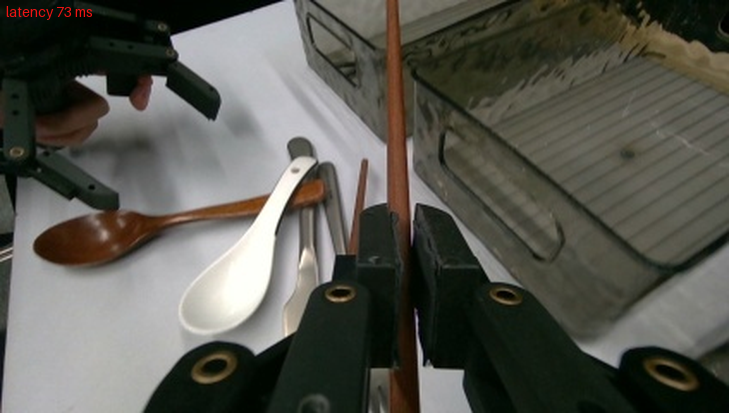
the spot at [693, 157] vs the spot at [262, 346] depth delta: 5.0 centimetres.
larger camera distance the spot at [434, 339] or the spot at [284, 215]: The spot at [284, 215].
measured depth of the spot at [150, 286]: 22.6 centimetres.
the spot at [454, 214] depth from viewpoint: 23.4 centimetres.
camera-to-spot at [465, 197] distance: 21.4 centimetres.
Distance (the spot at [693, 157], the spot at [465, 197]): 16.6 centimetres.
